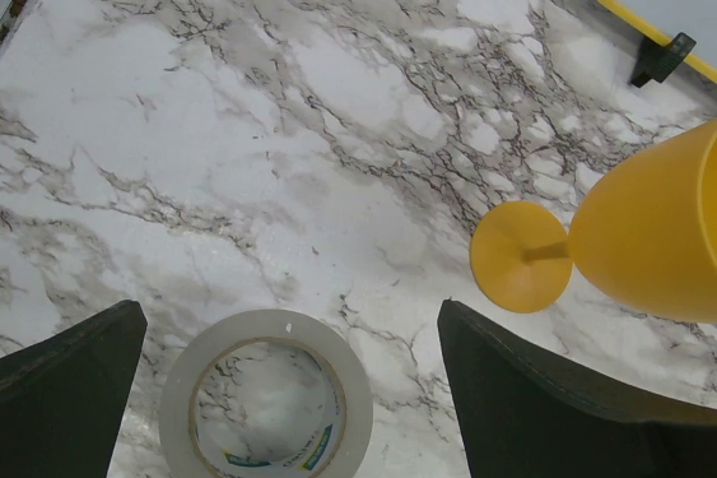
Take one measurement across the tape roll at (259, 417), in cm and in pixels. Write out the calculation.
Real span ≈ 10.8 cm
Endpoints: (159, 417), (372, 417)
Span in the image = 372 − 159 = 213 px
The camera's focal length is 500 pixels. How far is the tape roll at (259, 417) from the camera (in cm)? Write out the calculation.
Distance from the camera = focal length × real span / span in the image = 500 × 10.8 / 213 = 25.4 cm
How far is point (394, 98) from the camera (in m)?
0.33
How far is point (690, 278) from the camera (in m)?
0.18
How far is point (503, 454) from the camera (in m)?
0.10
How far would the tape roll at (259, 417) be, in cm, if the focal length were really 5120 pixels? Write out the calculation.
Distance from the camera = focal length × real span / span in the image = 5120 × 10.8 / 213 = 259.6 cm
